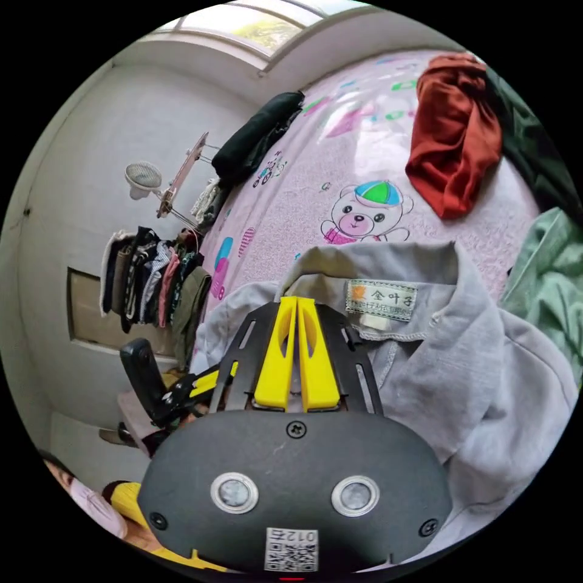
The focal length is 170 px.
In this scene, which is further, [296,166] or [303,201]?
[296,166]

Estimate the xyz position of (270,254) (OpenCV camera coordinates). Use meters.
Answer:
(-0.038, -0.073, 0.291)

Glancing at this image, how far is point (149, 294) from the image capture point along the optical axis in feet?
1.999

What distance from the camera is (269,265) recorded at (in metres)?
0.283

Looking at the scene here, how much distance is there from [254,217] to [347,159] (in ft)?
0.879

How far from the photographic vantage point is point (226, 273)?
44.0 centimetres

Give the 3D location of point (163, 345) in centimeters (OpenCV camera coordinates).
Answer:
(-157.0, 59.7, 166.9)

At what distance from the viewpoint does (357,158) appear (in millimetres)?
199

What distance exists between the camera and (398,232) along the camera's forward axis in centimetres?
14.0

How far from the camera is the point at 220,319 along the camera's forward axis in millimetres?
229

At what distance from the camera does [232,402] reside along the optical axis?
0.055 meters

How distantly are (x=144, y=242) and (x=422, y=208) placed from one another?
35.50 inches

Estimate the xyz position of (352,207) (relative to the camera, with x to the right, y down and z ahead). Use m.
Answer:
(0.074, -0.109, 0.187)

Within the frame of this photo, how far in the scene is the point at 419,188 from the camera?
0.408 feet

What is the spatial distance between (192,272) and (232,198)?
0.383m

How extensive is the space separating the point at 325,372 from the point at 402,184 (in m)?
0.205

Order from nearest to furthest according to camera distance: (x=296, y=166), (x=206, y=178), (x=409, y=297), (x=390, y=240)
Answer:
(x=409, y=297) → (x=390, y=240) → (x=296, y=166) → (x=206, y=178)

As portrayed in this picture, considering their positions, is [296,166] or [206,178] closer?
[296,166]

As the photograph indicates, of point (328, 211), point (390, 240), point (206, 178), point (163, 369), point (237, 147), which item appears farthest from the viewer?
point (163, 369)

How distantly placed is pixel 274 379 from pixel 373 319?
90 millimetres

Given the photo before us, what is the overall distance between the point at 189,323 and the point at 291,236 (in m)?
0.465

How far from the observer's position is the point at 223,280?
17.36 inches

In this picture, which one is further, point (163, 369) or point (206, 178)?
point (163, 369)
